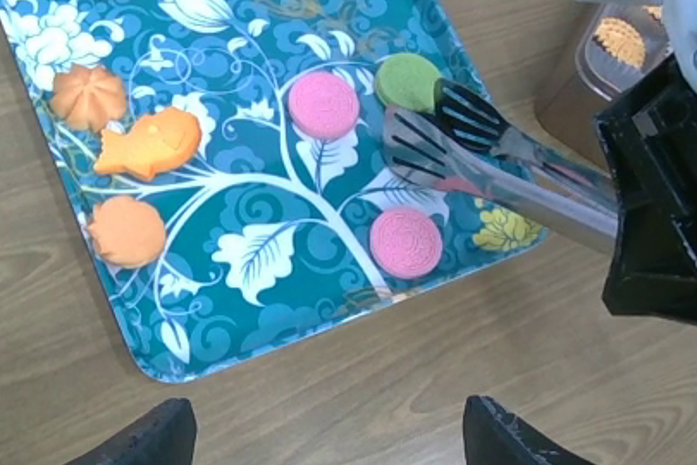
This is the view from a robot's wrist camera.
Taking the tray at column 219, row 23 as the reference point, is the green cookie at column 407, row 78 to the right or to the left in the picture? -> right
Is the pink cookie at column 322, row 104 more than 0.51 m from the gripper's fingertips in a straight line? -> No
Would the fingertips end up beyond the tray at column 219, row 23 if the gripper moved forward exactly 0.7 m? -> Yes
